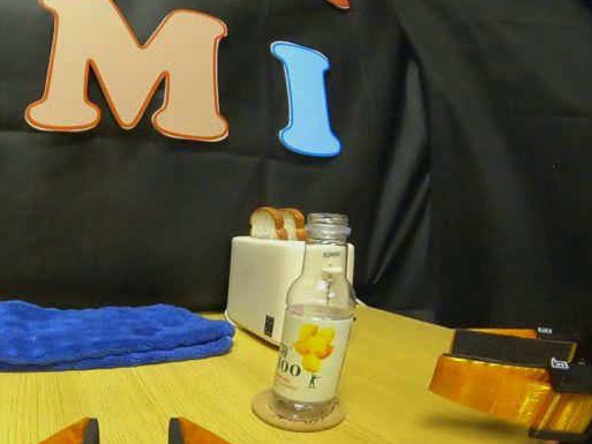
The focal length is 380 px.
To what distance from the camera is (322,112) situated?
78.2 cm

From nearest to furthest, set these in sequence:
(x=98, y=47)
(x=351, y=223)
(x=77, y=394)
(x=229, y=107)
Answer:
(x=77, y=394), (x=98, y=47), (x=229, y=107), (x=351, y=223)

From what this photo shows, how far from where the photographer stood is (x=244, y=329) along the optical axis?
1.828ft

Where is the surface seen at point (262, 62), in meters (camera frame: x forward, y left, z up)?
(0.701, 0.036, 0.366)

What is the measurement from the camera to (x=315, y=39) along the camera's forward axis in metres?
0.796

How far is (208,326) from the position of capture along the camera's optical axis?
0.471m

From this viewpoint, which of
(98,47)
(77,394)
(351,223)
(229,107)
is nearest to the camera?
(77,394)

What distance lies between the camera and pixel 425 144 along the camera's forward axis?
3.237 feet

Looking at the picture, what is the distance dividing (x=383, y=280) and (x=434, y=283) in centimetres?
17.8

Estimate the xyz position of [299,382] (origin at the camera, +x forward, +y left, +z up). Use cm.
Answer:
(28.1, -1.3, -14.5)

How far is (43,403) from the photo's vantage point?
0.227 meters

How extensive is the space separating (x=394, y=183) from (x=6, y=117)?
0.833 meters

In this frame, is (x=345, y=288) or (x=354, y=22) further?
(x=354, y=22)

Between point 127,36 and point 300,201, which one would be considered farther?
point 300,201

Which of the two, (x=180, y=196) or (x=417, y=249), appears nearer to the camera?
(x=180, y=196)

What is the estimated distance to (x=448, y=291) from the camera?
90.3 cm

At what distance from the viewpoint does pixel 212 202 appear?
626 mm

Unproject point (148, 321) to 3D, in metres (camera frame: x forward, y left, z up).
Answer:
(0.466, 0.200, -0.158)

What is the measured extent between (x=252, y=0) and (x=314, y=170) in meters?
0.453

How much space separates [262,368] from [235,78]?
1.862 ft

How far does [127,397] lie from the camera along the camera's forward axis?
0.919ft

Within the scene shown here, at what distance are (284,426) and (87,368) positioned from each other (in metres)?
0.228

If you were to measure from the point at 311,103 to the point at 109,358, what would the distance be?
669 mm
